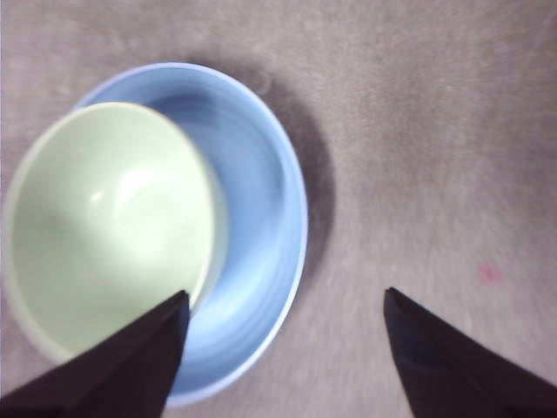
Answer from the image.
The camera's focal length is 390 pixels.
How much more forward travel do the fingers need to be level with the blue plate at (235, 130)? Use cm. No need to be exact. Digits only. -> 15
My fingers vs the blue plate at (235, 130): how far apart, left to right? Use cm. No need to be exact. Digits only. Count right as positive. -> -3
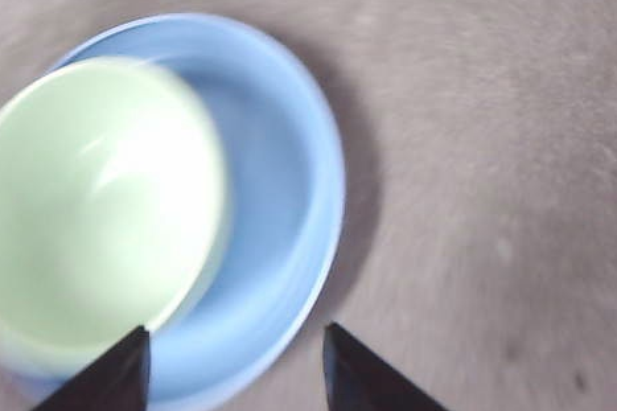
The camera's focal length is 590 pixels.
How much more forward travel do the fingers need to be level with the blue plate at (268, 107)? Use cm. No need to be exact. Digits only. -> 19
My fingers vs the green bowl at (89, 206): how far apart, left to right? Use cm. No need to be exact. Digits only. Use signs: + is right. -> -8
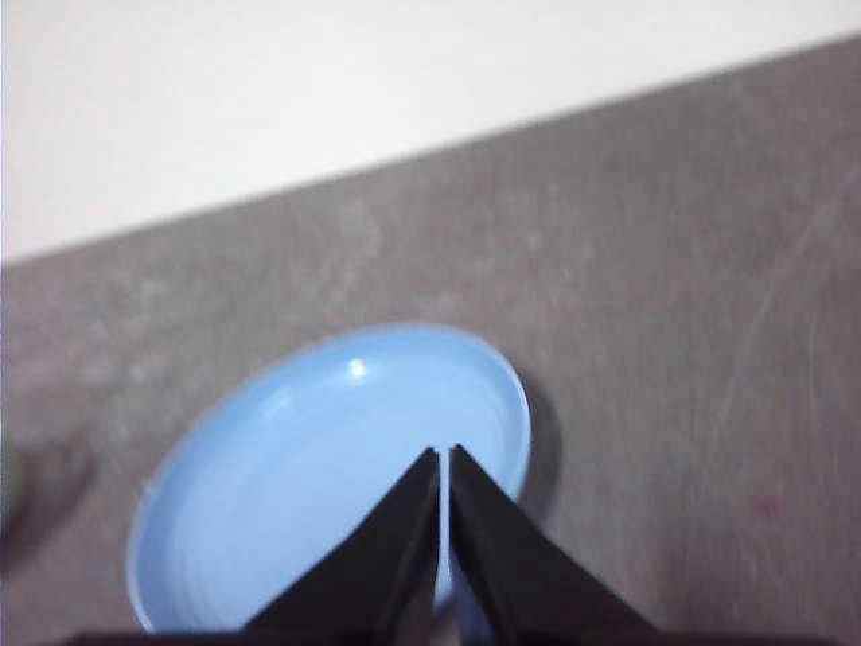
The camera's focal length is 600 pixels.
How much more forward travel do the fingers need to be level with the blue plate at (283, 470)? Use cm. No need to be exact. Digits only. -> 18
My fingers vs the blue plate at (283, 470): how far apart, left to right? Use cm. No need to be exact. Digits only. Use signs: + is right. -> -9
